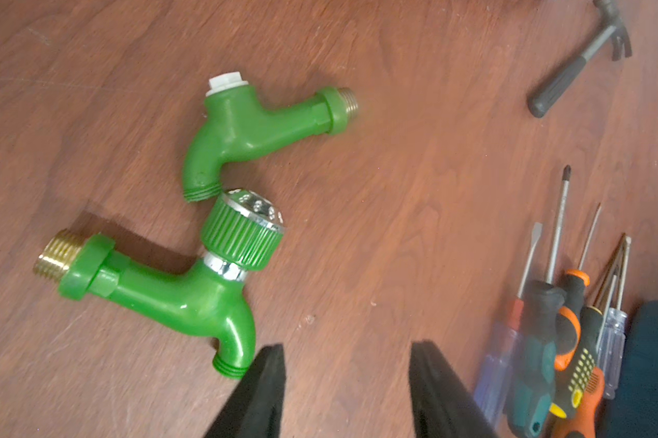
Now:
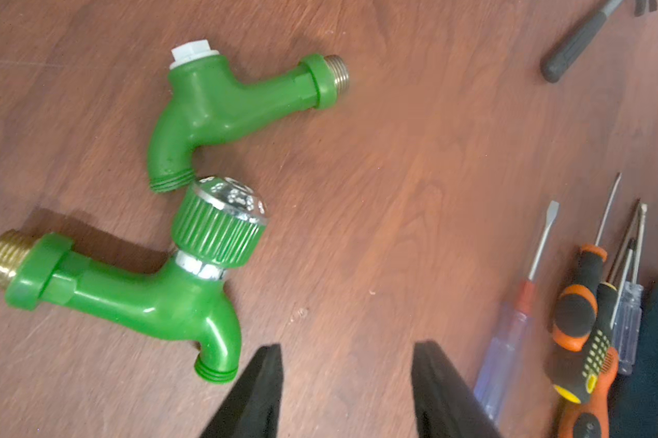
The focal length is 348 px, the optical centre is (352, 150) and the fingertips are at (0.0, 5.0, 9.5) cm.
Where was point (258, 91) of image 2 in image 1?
[280, 117]
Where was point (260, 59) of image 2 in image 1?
[280, 89]
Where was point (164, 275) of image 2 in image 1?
[193, 275]
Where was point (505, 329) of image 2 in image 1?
[497, 346]
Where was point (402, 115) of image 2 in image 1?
[403, 142]
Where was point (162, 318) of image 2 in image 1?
[189, 314]
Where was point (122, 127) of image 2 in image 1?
[160, 144]
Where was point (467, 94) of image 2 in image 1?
[461, 125]
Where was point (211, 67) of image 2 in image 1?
[242, 95]
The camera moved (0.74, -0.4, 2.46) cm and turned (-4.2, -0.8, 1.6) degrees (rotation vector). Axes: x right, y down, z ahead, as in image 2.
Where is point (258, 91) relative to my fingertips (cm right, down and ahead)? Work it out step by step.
Same point in image 1: (280, 117)
Lens distortion: small
With the camera's turn undone = (280, 117) rotated by (4.2, 0.8, -1.6) degrees = (283, 93)
Parallax in x = 283 - 258 = 25 px
Pixels from centre = 283 - 352 = -69 px
Depth = (focal length * move right - pixels from centre * move ahead) / parallax = (348 * 0.74 - (-69) * 2.46) / 25 = (257.52 - (-169.74)) / 25 = 427.26 / 25 = 17.1 cm
Right of the camera ≈ -4.6 cm
Down from the camera ≈ -2.7 cm
From the fingertips = (right, down, depth) - fingertips = (-4.6, -2.7, 17.1) - (0.0, 5.0, 9.5) = (-4.6, -7.7, 7.6) cm
Would the fingertips close on that exact spot? no
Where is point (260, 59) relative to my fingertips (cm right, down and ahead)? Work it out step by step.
Same point in image 1: (280, 89)
Lens distortion: small
With the camera's turn undone = (280, 89) rotated by (4.2, 0.8, -1.6) degrees = (282, 65)
Parallax in x = 282 - 260 = 22 px
Pixels from centre = 282 - 352 = -70 px
Depth = (focal length * move right - pixels from centre * move ahead) / parallax = (348 * 0.74 - (-70) * 2.46) / 22 = (257.52 - (-172.2)) / 22 = 429.72 / 22 = 19.5 cm
Right of the camera ≈ -5.2 cm
Down from the camera ≈ -4.8 cm
From the fingertips = (right, down, depth) - fingertips = (-5.2, -4.8, 19.5) - (0.0, 5.0, 9.5) = (-5.2, -9.8, 10.0) cm
Would the fingertips close on that exact spot? no
